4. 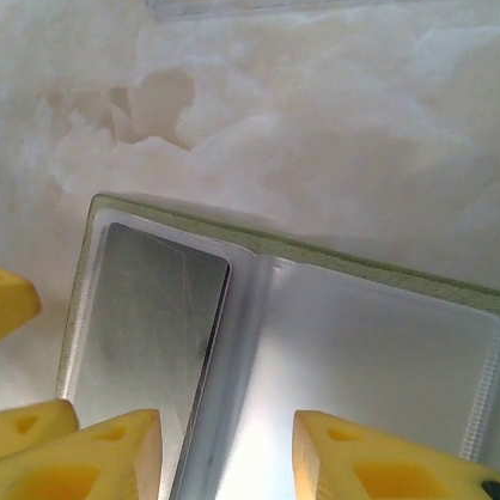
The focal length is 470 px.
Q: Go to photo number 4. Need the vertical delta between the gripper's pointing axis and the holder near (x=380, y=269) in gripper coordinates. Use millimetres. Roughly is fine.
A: 15 mm up
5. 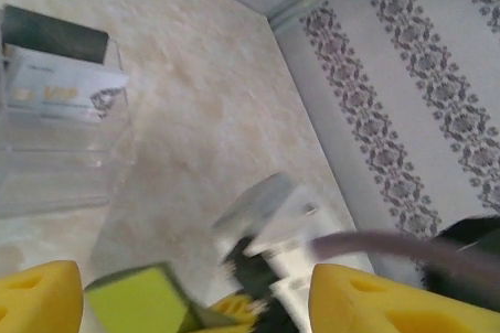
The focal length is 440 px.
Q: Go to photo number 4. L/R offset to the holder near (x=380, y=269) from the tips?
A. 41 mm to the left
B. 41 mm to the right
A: B.
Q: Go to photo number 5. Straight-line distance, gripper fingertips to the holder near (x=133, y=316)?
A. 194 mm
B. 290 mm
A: A.
